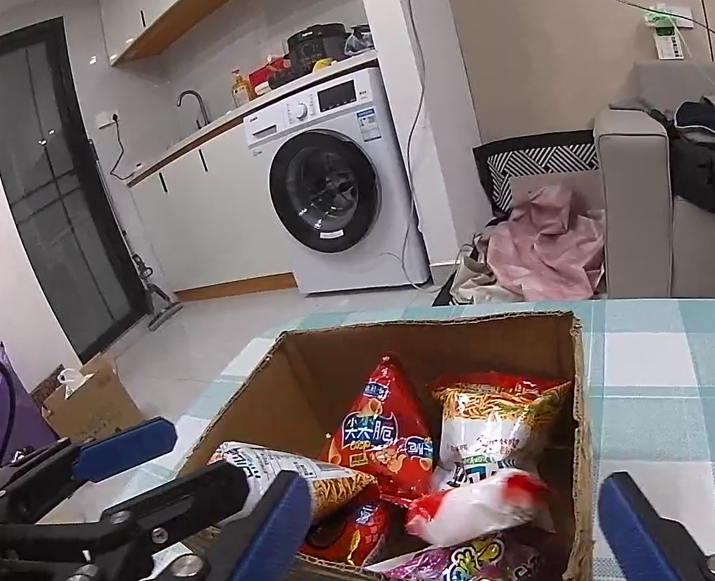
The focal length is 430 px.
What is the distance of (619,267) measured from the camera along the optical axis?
4.069 ft

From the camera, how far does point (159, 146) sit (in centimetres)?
303.6

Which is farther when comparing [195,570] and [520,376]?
[520,376]

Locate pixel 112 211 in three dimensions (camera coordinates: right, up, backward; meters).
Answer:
(-1.779, 0.628, -2.719)

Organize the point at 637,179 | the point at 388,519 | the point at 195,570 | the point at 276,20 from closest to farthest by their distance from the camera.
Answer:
1. the point at 195,570
2. the point at 388,519
3. the point at 637,179
4. the point at 276,20

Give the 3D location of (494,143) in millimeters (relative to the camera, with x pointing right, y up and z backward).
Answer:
(674, 796, -2111)

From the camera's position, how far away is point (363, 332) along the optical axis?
10.65 inches

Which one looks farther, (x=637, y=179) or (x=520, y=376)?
(x=637, y=179)

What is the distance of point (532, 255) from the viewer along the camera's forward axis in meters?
1.78

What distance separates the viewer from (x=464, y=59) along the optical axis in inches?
80.83

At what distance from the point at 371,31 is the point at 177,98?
2129 millimetres

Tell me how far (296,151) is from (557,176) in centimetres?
128.7

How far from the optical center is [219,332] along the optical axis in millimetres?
2329

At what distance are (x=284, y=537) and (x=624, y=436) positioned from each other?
0.826 feet

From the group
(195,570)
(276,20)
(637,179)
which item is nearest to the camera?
(195,570)

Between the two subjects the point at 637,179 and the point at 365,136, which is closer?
the point at 637,179

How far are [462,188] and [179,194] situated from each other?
1.83 m

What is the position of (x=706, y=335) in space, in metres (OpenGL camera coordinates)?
(0.308, -0.028, -0.293)

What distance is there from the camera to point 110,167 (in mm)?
2694

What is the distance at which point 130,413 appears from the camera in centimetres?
140.5

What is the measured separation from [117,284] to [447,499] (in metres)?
3.14

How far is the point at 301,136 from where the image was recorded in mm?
1901

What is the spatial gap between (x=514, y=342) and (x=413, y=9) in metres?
1.85
